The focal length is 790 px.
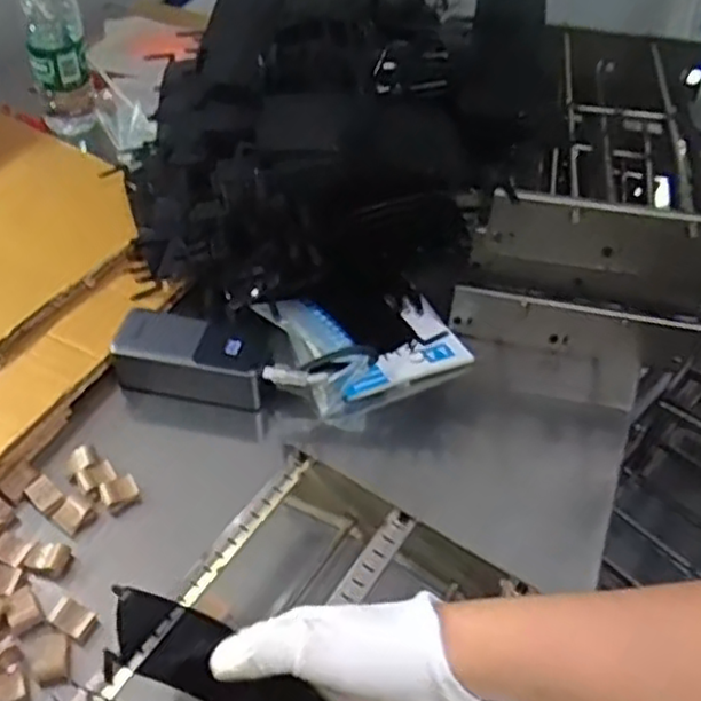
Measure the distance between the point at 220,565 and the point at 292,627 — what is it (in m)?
0.143

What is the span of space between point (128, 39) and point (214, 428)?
616mm

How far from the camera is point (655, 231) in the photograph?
0.603 meters

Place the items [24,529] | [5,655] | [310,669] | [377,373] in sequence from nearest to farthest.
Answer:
[310,669] → [5,655] → [24,529] → [377,373]

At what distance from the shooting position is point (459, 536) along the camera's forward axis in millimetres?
860

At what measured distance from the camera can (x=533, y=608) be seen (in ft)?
1.271

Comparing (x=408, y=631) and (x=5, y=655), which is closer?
(x=408, y=631)

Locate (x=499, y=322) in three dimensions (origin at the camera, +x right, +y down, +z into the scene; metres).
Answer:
(0.134, -0.026, 0.714)

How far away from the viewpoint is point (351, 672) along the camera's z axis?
37.8 centimetres

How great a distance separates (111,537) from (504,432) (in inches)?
15.70

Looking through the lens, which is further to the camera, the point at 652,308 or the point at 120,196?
the point at 120,196

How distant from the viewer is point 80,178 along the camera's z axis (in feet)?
2.681

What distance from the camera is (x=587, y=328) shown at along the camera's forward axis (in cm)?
70.2

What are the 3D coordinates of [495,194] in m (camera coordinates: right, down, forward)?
(0.110, -0.119, 0.600)

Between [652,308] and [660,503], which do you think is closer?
[652,308]

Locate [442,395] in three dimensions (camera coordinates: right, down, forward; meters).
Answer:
(0.090, 0.044, 0.782)

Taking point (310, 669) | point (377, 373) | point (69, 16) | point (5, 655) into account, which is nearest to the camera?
point (310, 669)

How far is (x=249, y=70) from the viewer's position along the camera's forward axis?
738 millimetres

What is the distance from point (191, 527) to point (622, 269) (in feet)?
1.308

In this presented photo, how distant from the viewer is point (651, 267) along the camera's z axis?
2.071ft

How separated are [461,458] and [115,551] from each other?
37.3 centimetres

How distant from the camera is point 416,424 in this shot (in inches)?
31.66

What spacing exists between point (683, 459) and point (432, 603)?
95.4cm
